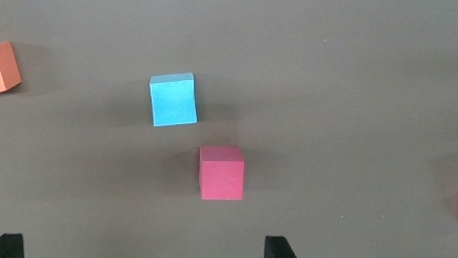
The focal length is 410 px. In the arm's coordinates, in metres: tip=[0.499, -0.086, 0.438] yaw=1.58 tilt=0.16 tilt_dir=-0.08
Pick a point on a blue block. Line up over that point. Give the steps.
Blue block: pixel (172, 91)
Where the gripper would land: (168, 59)
Error right in the picture ≈ 0.005 m
Error up in the picture ≈ -0.031 m
Picture right, in the arm's axes = (cos(yaw), sin(yaw)) = (cos(1.58), sin(1.58)) = (-0.009, 1.000)
Picture up, in the arm's axes = (-sin(yaw), cos(yaw)) = (-1.000, -0.009)
Move = error right · picture right + error up · picture up = 0.005 · (-0.009, 1.000) + (-0.031) · (-1.000, -0.009) = (0.031, 0.005) m
New position = tip + move = (0.499, -0.086) + (0.031, 0.005) = (0.530, -0.081) m
Length of the move = √(0.031² + 0.005²) = 0.031 m
Lined up before the move (within 0.02 m)? 0.031 ≥ 0.02, so no
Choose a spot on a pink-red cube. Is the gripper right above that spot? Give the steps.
Pink-red cube: pixel (221, 162)
Where the gripper would land: (168, 59)
Error right in the picture ≈ 0.071 m
Error up in the picture ≈ -0.134 m
Picture right, in the arm's axes = (cos(yaw), sin(yaw)) = (cos(1.58), sin(1.58)) = (-0.009, 1.000)
Picture up, in the arm's axes = (-sin(yaw), cos(yaw)) = (-1.000, -0.009)
Move = error right · picture right + error up · picture up = 0.071 · (-0.009, 1.000) + (-0.134) · (-1.000, -0.009) = (0.133, 0.072) m
New position = tip + move = (0.499, -0.086) + (0.133, 0.072) = (0.632, -0.014) m
Length of the move = √(0.133² + 0.072²) = 0.151 m
Lined up (within 0.02 m)? 0.151 ≥ 0.02, so no
